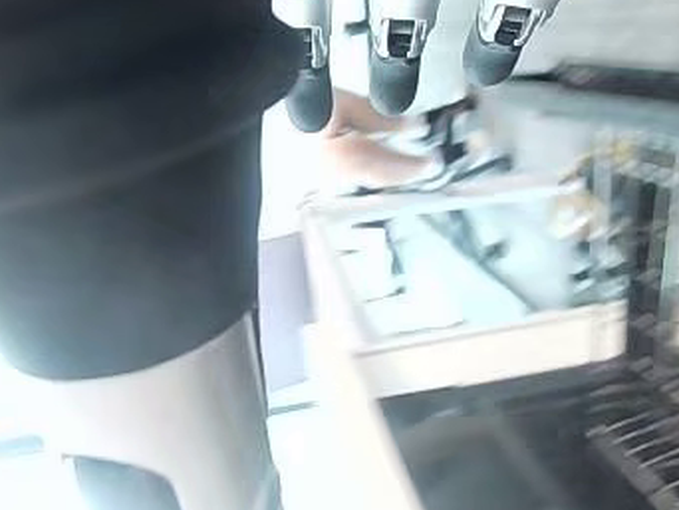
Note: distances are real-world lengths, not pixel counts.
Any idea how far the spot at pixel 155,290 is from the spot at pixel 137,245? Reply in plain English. The Euclidean distance from the spot at pixel 155,290 to the spot at pixel 137,245 measures 0.8 centimeters.
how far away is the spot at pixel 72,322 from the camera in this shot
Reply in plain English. The distance from the camera to the spot at pixel 72,322 is 6.4 centimeters.
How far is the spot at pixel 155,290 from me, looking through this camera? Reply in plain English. Seen from the camera, the spot at pixel 155,290 lies at a depth of 9.0 centimeters.
